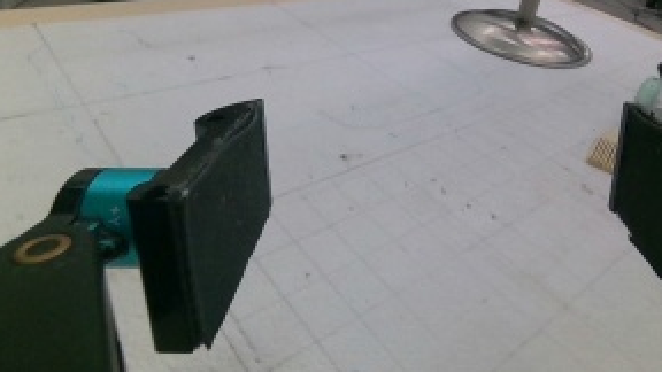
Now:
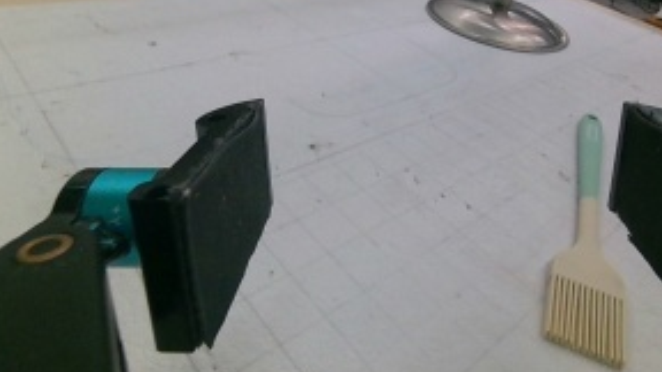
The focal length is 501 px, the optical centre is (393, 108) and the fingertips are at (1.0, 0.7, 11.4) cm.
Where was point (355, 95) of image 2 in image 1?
[383, 108]
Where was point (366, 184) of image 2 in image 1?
[395, 194]
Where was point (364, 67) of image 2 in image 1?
[391, 81]
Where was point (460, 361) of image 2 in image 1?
[487, 362]
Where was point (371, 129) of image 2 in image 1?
[399, 141]
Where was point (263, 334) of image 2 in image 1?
[301, 331]
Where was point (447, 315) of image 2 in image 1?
[473, 319]
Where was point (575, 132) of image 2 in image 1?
[598, 145]
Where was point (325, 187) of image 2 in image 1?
[356, 195]
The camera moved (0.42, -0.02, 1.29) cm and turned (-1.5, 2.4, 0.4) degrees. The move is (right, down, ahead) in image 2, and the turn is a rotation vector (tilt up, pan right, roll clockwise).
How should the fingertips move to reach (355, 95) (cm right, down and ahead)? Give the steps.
Match in image 1: (383, 108)
Lens distortion: small
Without the rotation = (383, 108) rotated by (1.5, -2.4, -0.4) degrees = (362, 95)
Parallax in x = 362 - 355 = 7 px, too small to triangulate
Depth: about 33.5 cm
Right of the camera = (x - centre x) * depth / focal length = (355 - 393) * 33.5 / 501 = -2.5 cm
Down from the camera = (y - centre y) * depth / focal length = (95 - 108) * 33.5 / 501 = -0.9 cm
Offset = (right, down, depth) - fingertips = (-2.5, -0.9, 33.5) - (1.0, 0.7, 11.4) = (-3.5, -1.6, 22.1) cm
Between the fingers? no
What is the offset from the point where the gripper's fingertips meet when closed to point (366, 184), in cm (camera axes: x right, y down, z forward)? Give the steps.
Match in image 1: (395, 194)
Lens distortion: small
Without the rotation = (395, 194) rotated by (1.5, -2.4, -0.4) degrees = (375, 181)
Parallax in x = 375 - 366 = 9 px, too small to triangulate
Depth: about 25.7 cm
Right of the camera = (x - centre x) * depth / focal length = (366 - 393) * 25.7 / 501 = -1.4 cm
Down from the camera = (y - centre y) * depth / focal length = (184 - 108) * 25.7 / 501 = 3.9 cm
Offset = (right, down, depth) - fingertips = (-1.4, 3.9, 25.7) - (1.0, 0.7, 11.4) = (-2.4, 3.2, 14.3) cm
Between the fingers? no
